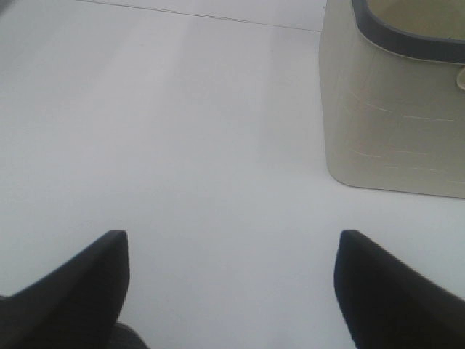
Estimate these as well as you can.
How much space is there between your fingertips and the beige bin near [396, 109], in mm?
250 mm
